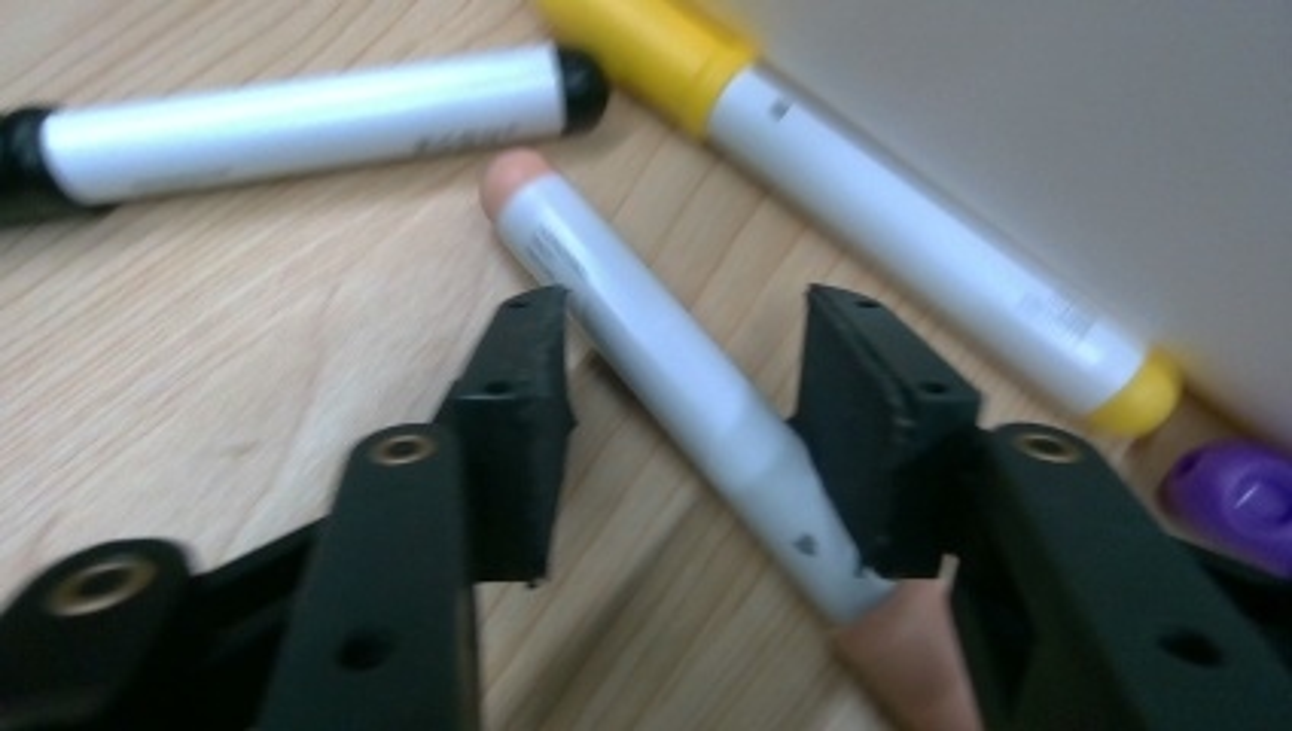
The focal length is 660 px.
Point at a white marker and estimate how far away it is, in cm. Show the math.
Pixel: (748, 449)
Edge pixels: (496, 160), (875, 602)
Apparent size = √((875 − 496)² + (602 − 160)²) = 582 px
Actual size ≈ 9.2 cm
Depth = focal length × actual size / apparent size = 660 × 9.2 / 582 = 10.4 cm
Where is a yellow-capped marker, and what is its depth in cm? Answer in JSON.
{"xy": [674, 59], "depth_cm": 11.7}
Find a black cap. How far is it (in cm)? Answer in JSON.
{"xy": [586, 83], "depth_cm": 11.7}
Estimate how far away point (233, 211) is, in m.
0.117
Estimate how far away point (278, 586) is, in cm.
6.6
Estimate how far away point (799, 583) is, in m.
0.100
